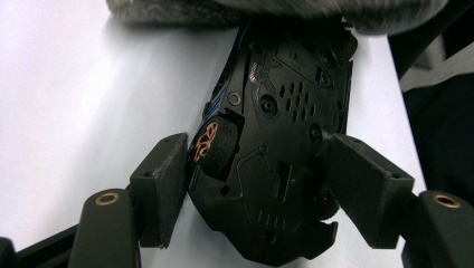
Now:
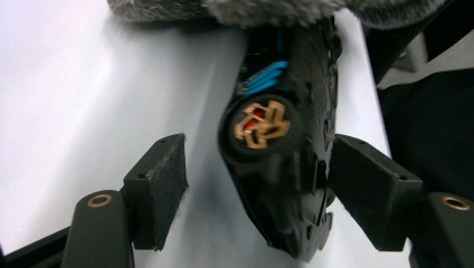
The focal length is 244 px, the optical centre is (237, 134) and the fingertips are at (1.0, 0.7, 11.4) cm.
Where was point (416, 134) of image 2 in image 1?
[443, 139]
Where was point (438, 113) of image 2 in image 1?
[466, 118]
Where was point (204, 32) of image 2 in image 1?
[209, 31]
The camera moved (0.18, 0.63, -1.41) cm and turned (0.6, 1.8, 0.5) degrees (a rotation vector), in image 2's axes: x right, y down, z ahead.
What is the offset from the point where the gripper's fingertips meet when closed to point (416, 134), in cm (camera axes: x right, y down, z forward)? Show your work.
In image 1: (443, 139)
Lens distortion: small
Corrected for the turn = (443, 139) rotated by (-0.6, -1.8, -0.5) degrees = (430, 140)
Disparity in x = 430 - 416 = 14 px
Pixels from centre = 430 - 237 = 193 px
Depth = (focal length · move right - pixels from centre · move ahead) / disparity = (244 · 0.18 - 193 · (-1.41)) / 14 = (43.92 - (-272.13)) / 14 = 316.05 / 14 = 22.6 cm
Right of the camera ≈ 16.8 cm
Down from the camera ≈ 0.0 cm
From the fingertips = (right, down, depth) - fingertips = (16.8, 0.0, 22.6) - (1.0, 0.7, 11.4) = (15.8, -0.7, 11.2) cm
Is that point where the fingertips would close? no
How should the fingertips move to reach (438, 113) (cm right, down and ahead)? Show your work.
In image 1: (466, 118)
Lens distortion: small, but the parallax is too slight for a reliable depth
Estimated depth ≈ 24.0 cm
Right of the camera ≈ 20.1 cm
Down from the camera ≈ -2.1 cm
From the fingertips = (right, down, depth) - fingertips = (20.1, -2.1, 24.0) - (1.0, 0.7, 11.4) = (19.1, -2.8, 12.6) cm
Is that point where the fingertips would close? no
